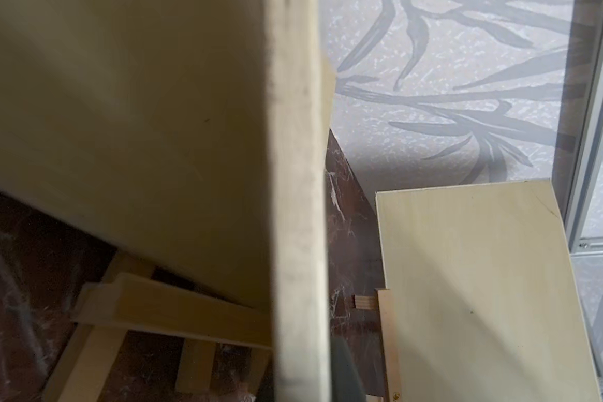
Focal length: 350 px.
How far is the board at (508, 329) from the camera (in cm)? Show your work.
Real size ≈ 28.5 cm
Edge pixels: (397, 344), (583, 319)
Size in pixels = √((583 - 397)² + (344 - 319)²) = 188 px
Distance from the camera = focal length · real size / size in pixels = 350 · 28.5 / 188 = 53.1 cm
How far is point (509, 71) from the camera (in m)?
0.503
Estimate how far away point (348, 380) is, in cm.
7.6
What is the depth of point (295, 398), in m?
0.062
